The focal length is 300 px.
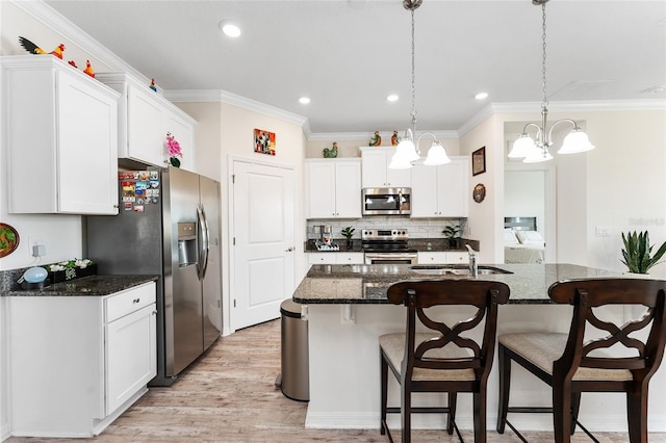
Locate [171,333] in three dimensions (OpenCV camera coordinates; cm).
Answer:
(-126, 87, 234)

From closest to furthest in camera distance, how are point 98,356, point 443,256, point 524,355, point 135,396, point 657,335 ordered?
point 657,335 < point 524,355 < point 98,356 < point 135,396 < point 443,256

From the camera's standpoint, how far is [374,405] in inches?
72.7

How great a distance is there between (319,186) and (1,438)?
12.6 feet

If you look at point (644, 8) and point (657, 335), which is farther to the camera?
point (644, 8)

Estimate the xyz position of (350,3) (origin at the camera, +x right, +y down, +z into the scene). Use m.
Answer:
(0.11, -1.44, 2.00)

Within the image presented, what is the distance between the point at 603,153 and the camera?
12.0 feet

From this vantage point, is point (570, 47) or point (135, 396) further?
point (570, 47)

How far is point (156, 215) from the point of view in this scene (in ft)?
7.57

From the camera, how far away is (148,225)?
7.57ft

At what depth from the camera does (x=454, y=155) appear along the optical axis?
16.0 ft

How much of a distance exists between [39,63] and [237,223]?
210 cm

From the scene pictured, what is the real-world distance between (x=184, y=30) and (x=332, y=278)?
217 cm

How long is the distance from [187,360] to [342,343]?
58.7 inches

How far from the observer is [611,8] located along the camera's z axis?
2062mm

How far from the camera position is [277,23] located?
2.21 metres

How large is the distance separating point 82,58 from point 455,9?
2.83m

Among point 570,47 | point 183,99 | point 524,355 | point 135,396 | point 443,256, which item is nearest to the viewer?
point 524,355

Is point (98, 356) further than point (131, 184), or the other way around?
point (131, 184)

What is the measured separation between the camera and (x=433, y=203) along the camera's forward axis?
4.66 meters

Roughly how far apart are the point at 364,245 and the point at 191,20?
354cm

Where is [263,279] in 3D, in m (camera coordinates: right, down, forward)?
(-0.87, 0.72, 3.78)

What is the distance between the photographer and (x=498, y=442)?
173 cm
